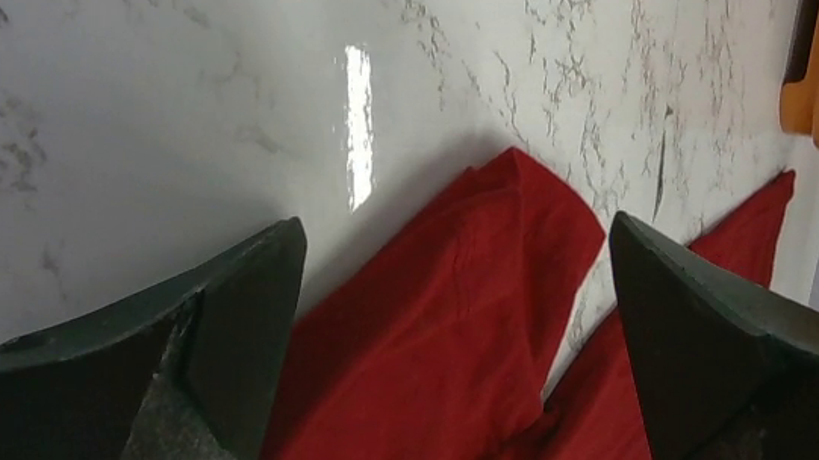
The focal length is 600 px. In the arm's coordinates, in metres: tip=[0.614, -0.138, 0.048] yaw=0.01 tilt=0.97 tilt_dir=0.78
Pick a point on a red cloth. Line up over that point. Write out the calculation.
Red cloth: at (411, 409)
Where the gripper would land: (373, 196)
Error right in the picture ≈ 0.009 m
Error up in the picture ≈ -0.075 m
Picture right, in the arm's axes = (cos(yaw), sin(yaw)) = (cos(0.01), sin(0.01)) = (1.000, 0.010)
Picture up, in the arm's axes = (-sin(yaw), cos(yaw)) = (-0.010, 1.000)
Move = error right × picture right + error up × picture up = 0.009 × (1.000, 0.010) + (-0.075) × (-0.010, 1.000) = (0.010, -0.075) m
Target = tip + move = (0.614, -0.138) + (0.010, -0.075) = (0.624, -0.213) m
Distance to move = √(0.010² + (-0.075)²) = 0.076 m
Lined up already (within 0.02 m)? 0.076 ≥ 0.02, so no
